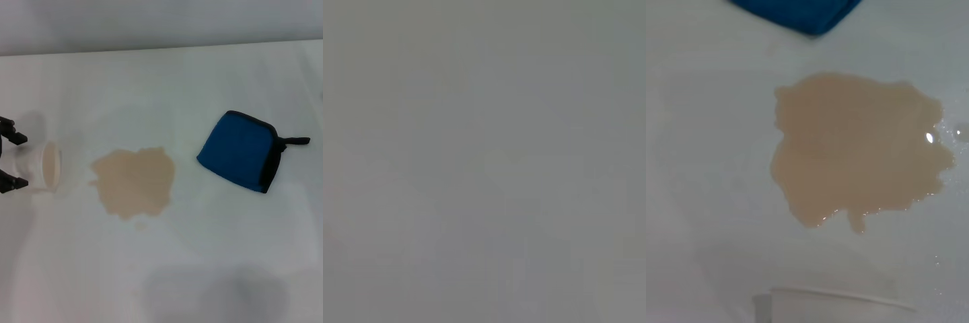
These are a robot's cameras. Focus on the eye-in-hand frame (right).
Prompt: Determine whether the puddle @ (857, 151) is narrower than 0.2 metres.
Response: yep

Prompt: What depth would a depth sensor at the camera report for the puddle @ (857, 151)? Report lengths in metres. A rough figure will do. Reply in plain English.
Response: I'd say 0.30 metres.

